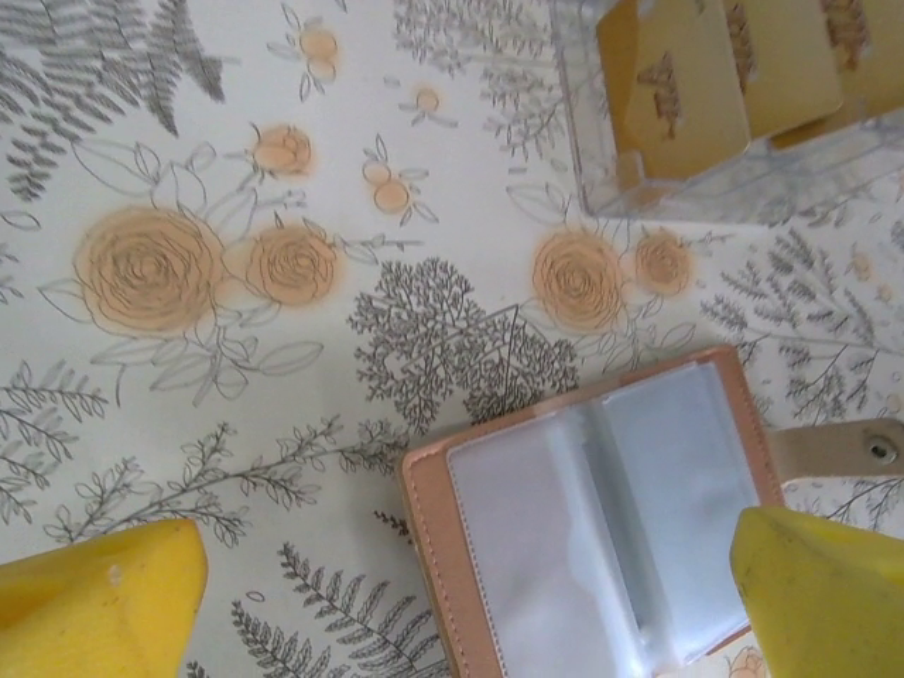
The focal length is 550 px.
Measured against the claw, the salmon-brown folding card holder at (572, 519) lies right.
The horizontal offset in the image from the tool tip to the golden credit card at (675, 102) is 8cm to the right.
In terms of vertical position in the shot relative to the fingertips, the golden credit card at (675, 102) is further up.
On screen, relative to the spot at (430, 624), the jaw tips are higher.
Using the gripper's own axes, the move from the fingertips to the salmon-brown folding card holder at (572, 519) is 4cm to the right, 6cm down and 7cm forward.
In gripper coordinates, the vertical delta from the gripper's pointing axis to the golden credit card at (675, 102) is 6cm up.
